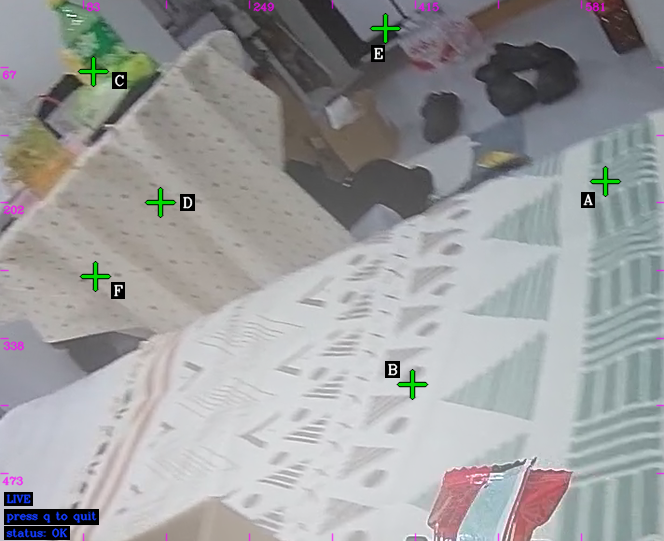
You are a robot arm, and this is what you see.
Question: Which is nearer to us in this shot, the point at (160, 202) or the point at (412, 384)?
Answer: The point at (412, 384)

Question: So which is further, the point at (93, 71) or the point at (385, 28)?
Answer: The point at (385, 28)

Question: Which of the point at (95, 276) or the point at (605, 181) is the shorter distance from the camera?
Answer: The point at (605, 181)

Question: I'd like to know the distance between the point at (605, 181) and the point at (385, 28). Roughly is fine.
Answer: 301 centimeters

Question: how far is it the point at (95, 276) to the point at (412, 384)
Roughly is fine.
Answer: 63 centimeters

